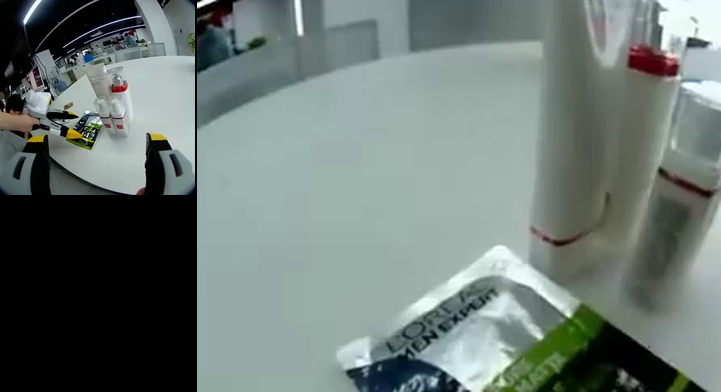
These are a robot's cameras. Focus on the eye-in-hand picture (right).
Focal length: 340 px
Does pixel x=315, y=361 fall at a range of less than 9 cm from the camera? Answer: No.
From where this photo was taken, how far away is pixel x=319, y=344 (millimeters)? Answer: Depth: 161 mm.
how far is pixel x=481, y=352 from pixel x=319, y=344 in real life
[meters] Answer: I get 0.088 m.
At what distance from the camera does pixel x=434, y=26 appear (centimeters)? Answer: Depth: 292.4 cm.
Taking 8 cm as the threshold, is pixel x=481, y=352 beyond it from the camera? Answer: Yes.
